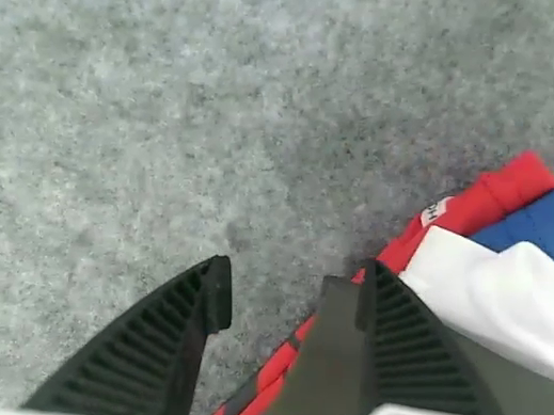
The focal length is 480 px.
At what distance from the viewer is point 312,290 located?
0.18m

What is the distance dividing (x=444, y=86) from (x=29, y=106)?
14.0 centimetres

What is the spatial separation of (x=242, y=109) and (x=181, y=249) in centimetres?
5.4

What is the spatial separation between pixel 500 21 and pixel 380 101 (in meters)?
0.05

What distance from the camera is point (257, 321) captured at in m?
0.18

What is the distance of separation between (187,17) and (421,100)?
0.278 feet

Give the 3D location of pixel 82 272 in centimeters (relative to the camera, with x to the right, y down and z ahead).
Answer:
(-6.9, 2.3, 16.9)

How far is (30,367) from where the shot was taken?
176 mm

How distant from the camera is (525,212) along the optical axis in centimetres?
14.9

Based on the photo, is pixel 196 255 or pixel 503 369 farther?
pixel 196 255

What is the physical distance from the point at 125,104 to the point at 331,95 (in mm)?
69

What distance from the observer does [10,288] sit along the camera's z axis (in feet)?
0.55

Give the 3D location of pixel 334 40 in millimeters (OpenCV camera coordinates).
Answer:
(19, -56, 161)

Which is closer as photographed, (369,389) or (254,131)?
(369,389)

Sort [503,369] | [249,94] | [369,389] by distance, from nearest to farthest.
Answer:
[369,389] → [503,369] → [249,94]

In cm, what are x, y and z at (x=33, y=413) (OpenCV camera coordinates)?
(-3.7, 3.1, 7.4)

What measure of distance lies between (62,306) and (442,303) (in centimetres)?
12.9

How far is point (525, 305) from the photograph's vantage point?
0.14 meters

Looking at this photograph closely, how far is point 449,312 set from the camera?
14.8 centimetres

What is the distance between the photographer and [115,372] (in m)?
0.09

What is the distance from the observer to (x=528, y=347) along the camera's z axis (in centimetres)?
13.8

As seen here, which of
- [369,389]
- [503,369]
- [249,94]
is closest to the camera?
[369,389]
